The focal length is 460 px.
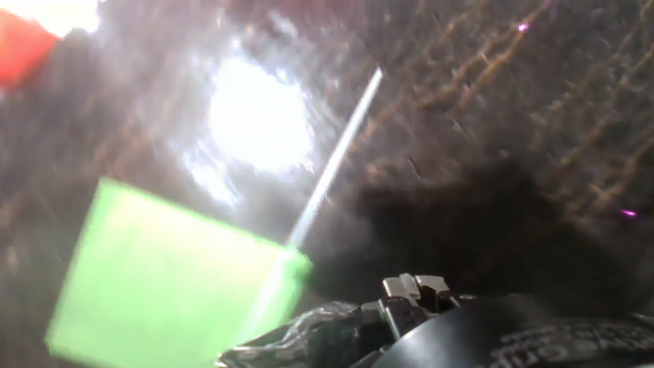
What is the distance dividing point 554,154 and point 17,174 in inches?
17.20

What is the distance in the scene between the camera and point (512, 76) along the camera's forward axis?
0.387 metres

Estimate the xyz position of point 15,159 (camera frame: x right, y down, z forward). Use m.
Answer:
(-0.251, -0.021, 0.365)

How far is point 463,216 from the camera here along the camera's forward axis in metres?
0.390

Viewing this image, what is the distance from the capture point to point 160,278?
37.8cm

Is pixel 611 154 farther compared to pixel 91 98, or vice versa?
pixel 611 154

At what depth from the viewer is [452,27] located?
0.382 m

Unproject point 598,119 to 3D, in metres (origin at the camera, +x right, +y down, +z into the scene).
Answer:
(0.224, -0.058, 0.394)

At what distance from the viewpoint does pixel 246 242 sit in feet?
1.249

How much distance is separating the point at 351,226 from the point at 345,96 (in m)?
0.107

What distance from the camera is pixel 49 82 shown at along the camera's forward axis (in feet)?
1.192

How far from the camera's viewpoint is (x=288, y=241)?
0.383 meters

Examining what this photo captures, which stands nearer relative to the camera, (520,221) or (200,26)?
(200,26)

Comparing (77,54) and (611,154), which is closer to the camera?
(77,54)

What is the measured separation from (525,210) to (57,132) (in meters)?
0.386

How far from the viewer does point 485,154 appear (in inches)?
15.33

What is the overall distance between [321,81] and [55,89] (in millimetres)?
208

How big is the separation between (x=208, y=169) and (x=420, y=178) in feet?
0.572

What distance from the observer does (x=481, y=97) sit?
38.7cm

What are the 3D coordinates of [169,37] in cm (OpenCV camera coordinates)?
(-13.0, -11.9, 36.8)
